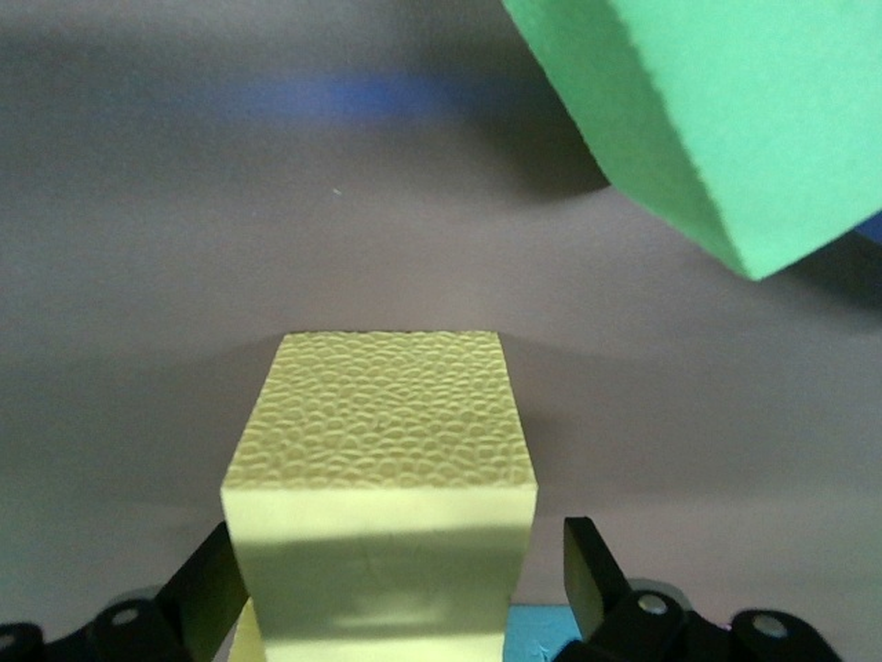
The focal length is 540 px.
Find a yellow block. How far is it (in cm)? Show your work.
Location: (379, 455)
Edge pixels: (221, 497), (535, 497)
Size in the image = 535 - 221 = 314 px
Real size: about 5.7 cm
Depth = focal length * real size / size in the image = 540 * 5.7 / 314 = 9.8 cm
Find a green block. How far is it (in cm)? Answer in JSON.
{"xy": [717, 111], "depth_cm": 6.7}
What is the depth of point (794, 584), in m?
0.215
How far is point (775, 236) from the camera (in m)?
0.076
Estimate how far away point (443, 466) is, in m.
0.101
